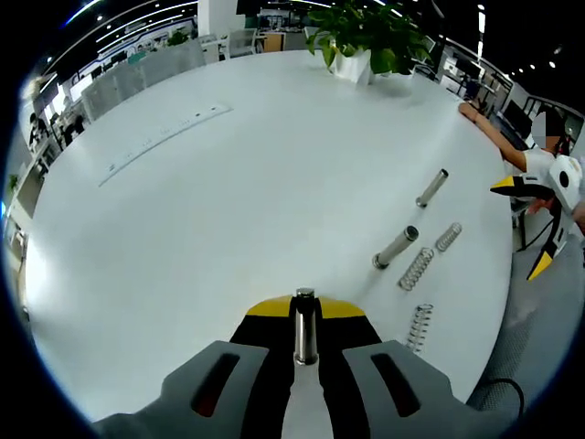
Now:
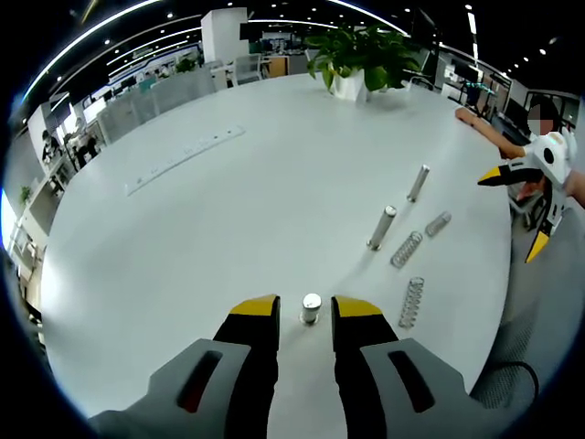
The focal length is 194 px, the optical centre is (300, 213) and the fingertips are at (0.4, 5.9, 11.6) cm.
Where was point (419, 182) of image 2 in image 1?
[433, 187]
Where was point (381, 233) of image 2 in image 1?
[393, 253]
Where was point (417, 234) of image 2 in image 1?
[428, 251]
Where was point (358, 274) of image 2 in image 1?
[365, 294]
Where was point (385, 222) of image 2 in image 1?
[401, 244]
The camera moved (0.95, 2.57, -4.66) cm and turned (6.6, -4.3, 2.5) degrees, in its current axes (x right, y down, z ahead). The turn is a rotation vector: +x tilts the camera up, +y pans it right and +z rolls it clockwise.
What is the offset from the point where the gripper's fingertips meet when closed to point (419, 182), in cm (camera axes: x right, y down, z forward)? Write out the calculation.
Same point in image 1: (433, 187)
Lens distortion: too large to triangulate
Depth by eye ≈ 22.3 cm
Right of the camera ≈ 15.9 cm
Down from the camera ≈ -4.2 cm
From the fingertips = (right, down, depth) − fingertips = (15.9, -4.2, 22.3) − (0.4, 5.9, 11.6) = (15.5, -10.1, 10.7) cm
Between the fingers? no
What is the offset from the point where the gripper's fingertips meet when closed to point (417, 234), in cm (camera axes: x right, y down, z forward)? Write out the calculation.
Same point in image 1: (428, 251)
Lens distortion: too large to triangulate
Depth by eye ≈ 20.2 cm
Right of the camera ≈ 14.0 cm
Down from the camera ≈ 2.5 cm
From the fingertips = (right, down, depth) − fingertips = (14.0, 2.5, 20.2) − (0.4, 5.9, 11.6) = (13.6, -3.4, 8.6) cm
Between the fingers? no
